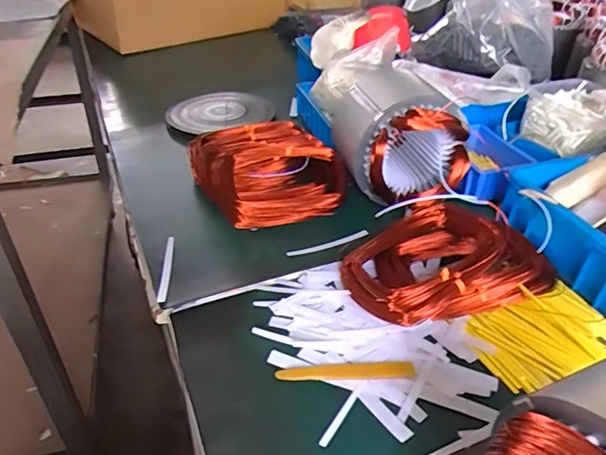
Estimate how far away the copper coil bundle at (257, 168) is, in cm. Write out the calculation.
Edge pixels: (192, 175), (345, 175)
Real size: about 21.6 cm
Size in the image = 345 - 192 = 153 px
Focal length: about 490 px
Distance = focal length * real size / size in the image = 490 * 21.6 / 153 = 69.2 cm
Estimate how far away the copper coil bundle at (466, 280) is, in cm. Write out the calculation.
Edge pixels: (342, 284), (526, 239)
Real size: about 21.4 cm
Size in the image = sqrt((526 - 342)^2 + (284 - 239)^2) = 189 px
Distance = focal length * real size / size in the image = 490 * 21.4 / 189 = 55.5 cm
